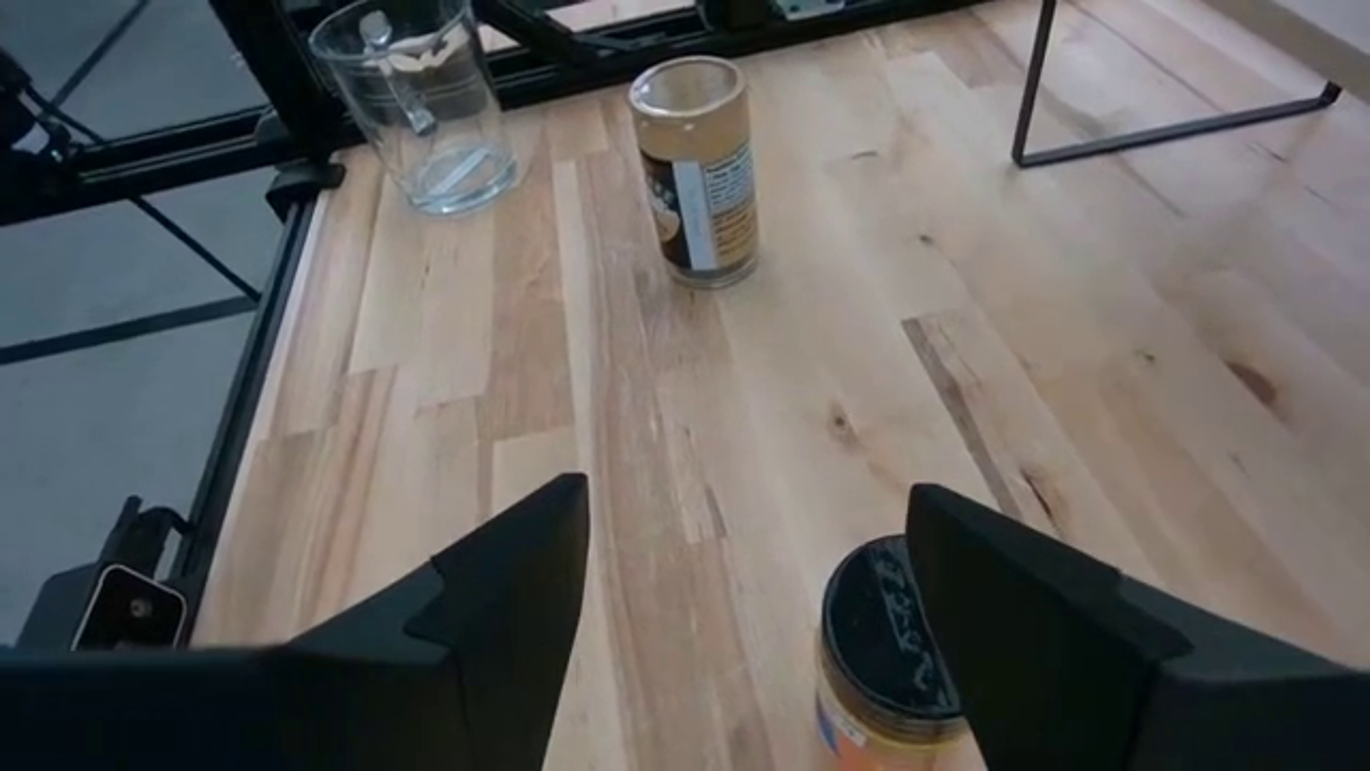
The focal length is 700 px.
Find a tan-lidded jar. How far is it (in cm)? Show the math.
Location: (688, 97)
Edges: (684, 59), (705, 285)
Size in the image = sqrt((705 - 684)^2 + (285 - 59)^2) = 227 px
Physical size ≈ 11.8 cm
Depth = focal length * physical size / size in the image = 700 * 11.8 / 227 = 36.4 cm
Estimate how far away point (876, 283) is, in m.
0.392
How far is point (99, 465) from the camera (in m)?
1.479
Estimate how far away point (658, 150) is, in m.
0.343
